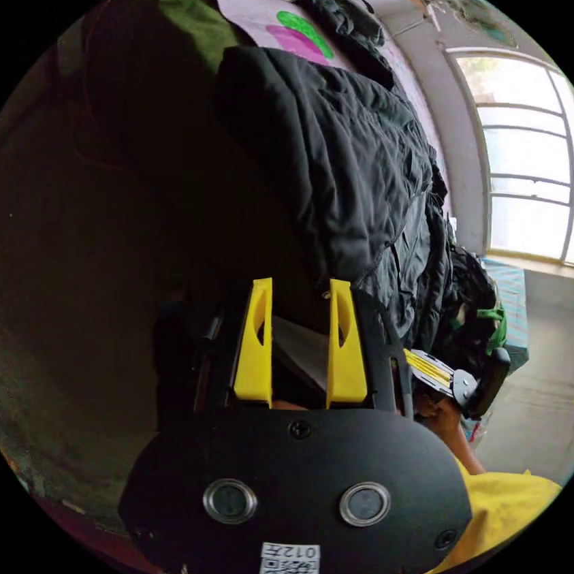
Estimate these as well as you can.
> Give me the range from the camera to the spot at pixel (425, 334). (Unit: meters) Reply in plain English.
0.446 meters.
> Give me the range from the camera to the spot at pixel (422, 341). (Unit: meters) Reply in plain English.
0.446 meters.
> Give me the range from the camera to the spot at pixel (388, 254). (Unit: meters) Reply in plain English.
0.308 meters.
